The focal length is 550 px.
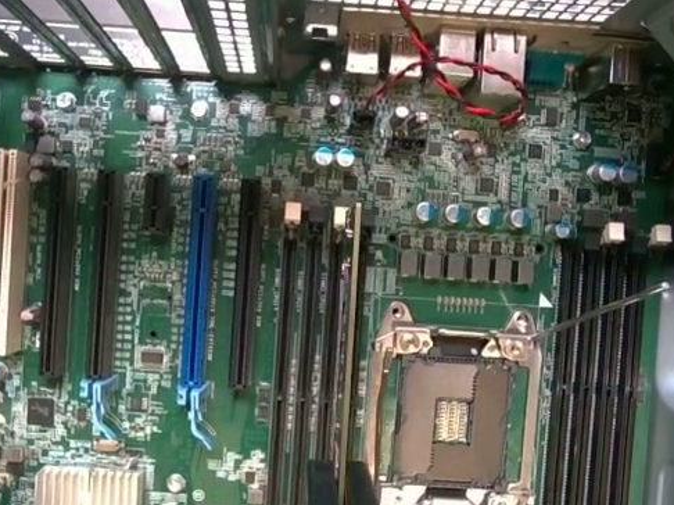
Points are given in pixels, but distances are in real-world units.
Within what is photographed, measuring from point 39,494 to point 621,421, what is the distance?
0.848 feet

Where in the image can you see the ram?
(350, 348)

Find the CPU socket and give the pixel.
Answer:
(455, 409)

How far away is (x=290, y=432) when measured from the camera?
0.239 m

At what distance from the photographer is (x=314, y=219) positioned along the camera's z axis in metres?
0.223

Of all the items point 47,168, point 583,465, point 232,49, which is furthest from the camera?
point 583,465

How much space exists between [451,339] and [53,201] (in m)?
0.183

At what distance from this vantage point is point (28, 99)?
0.231m

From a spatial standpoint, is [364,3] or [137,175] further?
[137,175]

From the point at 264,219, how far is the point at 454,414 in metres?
0.122

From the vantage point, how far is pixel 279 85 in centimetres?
24.3

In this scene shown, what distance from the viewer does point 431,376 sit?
0.806 ft

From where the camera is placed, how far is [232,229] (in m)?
0.239

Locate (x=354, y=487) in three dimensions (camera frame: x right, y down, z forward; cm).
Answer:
(0.4, 5.2, 12.0)

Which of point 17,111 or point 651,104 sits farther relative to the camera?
point 651,104

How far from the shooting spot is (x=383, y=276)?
0.806ft

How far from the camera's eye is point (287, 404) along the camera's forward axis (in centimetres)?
23.9

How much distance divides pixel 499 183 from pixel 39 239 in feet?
0.676

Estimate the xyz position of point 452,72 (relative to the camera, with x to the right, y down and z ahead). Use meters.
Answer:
(0.045, -0.071, 0.221)
